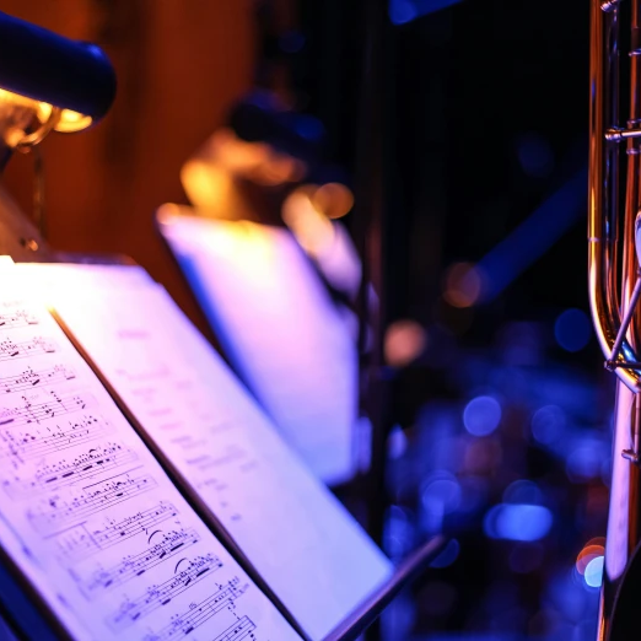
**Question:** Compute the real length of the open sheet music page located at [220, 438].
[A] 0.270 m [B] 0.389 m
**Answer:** A

